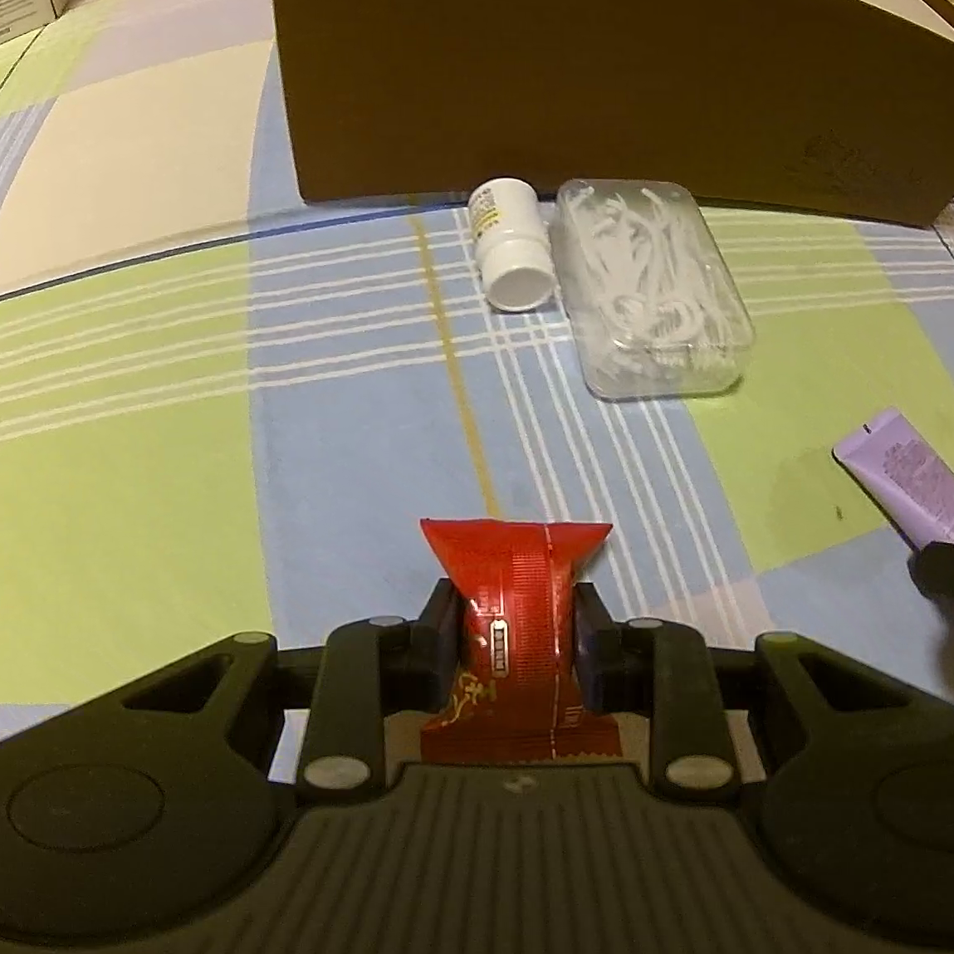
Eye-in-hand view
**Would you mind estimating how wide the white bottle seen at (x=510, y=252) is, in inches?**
Roughly 1.1 in

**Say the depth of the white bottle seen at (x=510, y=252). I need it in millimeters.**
Roughly 206 mm

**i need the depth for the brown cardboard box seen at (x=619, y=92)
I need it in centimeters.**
Roughly 20.2 cm

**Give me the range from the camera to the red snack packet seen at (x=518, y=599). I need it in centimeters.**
Roughly 14.1 cm

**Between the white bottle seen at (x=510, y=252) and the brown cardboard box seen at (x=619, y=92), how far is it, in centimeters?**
Roughly 7.7 cm

